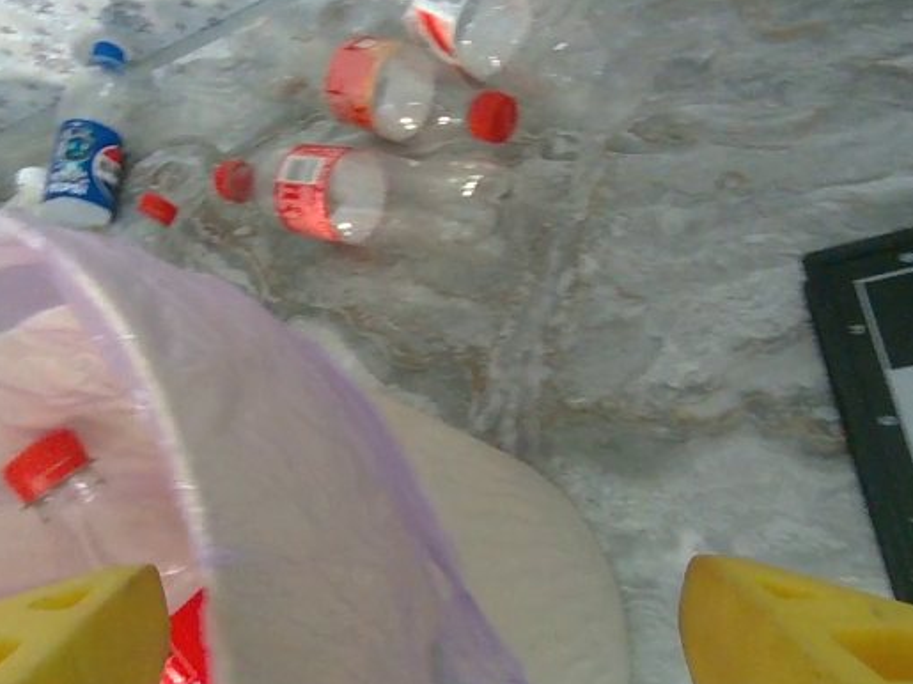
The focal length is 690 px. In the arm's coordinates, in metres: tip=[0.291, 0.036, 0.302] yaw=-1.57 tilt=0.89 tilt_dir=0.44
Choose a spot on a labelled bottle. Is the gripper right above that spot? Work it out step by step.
Labelled bottle: at (54, 477)
Where the gripper would land: (705, 576)
Offset right in the picture ≈ -0.207 m
Offset up in the picture ≈ 0.041 m
Picture right, in the arm's axes = (cos(yaw), sin(yaw)) = (cos(-1.57), sin(-1.57)) = (0.001, -1.000)
Picture up, in the arm's axes = (-sin(yaw), cos(yaw)) = (1.000, 0.001)
Move = offset right · picture right + offset up · picture up = -0.207 · (0.001, -1.000) + 0.041 · (1.000, 0.001) = (0.041, 0.207) m
Target = tip + move = (0.291, 0.036) + (0.041, 0.207) = (0.332, 0.243) m
Length of the move = √(0.041² + 0.207²) = 0.211 m
Lined up (within 0.02 m)? 0.211 ≥ 0.02, so no
